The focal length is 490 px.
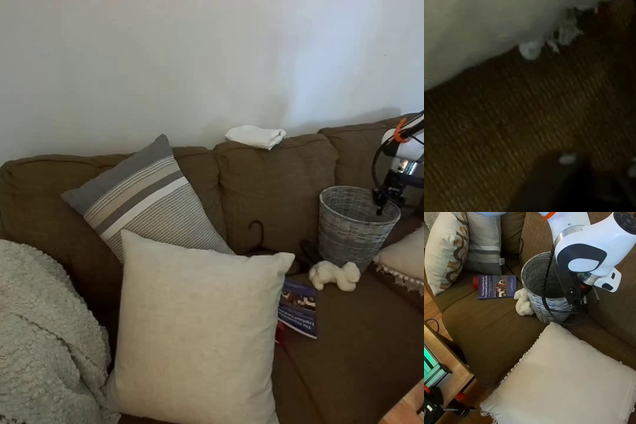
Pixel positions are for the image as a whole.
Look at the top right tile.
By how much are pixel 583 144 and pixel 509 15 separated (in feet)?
0.458

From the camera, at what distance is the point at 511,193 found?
14.43 inches

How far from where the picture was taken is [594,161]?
14.41 inches

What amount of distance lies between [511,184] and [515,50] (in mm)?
96

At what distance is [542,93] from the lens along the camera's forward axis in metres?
0.354

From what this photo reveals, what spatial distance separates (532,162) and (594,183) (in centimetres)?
23.9

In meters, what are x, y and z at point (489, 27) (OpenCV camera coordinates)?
(-0.019, -0.039, 0.256)

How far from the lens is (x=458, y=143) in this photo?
359 millimetres

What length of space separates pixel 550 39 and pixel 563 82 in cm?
4.5

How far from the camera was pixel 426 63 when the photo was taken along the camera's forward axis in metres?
0.254

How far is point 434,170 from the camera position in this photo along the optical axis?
1.190ft

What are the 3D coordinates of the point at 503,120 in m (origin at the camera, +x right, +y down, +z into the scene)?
(-0.017, 0.010, 0.357)

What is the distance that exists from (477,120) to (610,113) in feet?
0.304

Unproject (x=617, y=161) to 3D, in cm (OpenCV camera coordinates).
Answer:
(6.5, 4.2, 36.8)

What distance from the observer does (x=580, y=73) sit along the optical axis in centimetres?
35.3

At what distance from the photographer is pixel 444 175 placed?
0.363 metres

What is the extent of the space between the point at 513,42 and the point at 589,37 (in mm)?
84

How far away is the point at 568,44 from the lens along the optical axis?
1.135 ft
